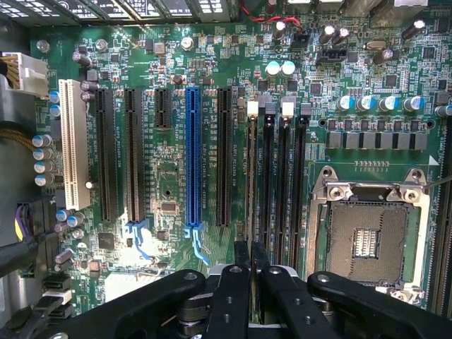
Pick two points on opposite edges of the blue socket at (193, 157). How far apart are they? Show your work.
True size ≈ 9.0 cm
Edge pixels: (193, 87), (193, 227)
Size in the image = 227 − 87 = 140 px
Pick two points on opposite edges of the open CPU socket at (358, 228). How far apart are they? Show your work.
True size ≈ 7.6 cm
Edge pixels: (309, 223), (426, 235)
Size in the image = √((426 − 309)² + (235 − 223)²) = 118 px
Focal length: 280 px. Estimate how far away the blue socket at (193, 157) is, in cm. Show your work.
Depth = focal length × true size / size in the image = 280 × 9.0 / 140 = 18.0 cm
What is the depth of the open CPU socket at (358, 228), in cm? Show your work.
Depth = focal length × true size / size in the image = 280 × 7.6 / 118 = 18.0 cm
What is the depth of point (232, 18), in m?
0.170
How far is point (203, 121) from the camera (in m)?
0.184
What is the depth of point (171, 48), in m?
0.180
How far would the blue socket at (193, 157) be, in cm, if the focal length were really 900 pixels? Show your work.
Depth = focal length × true size / size in the image = 900 × 9.0 / 140 = 57.9 cm
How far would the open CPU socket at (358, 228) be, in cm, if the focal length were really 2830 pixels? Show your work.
Depth = focal length × true size / size in the image = 2830 × 7.6 / 118 = 182.3 cm
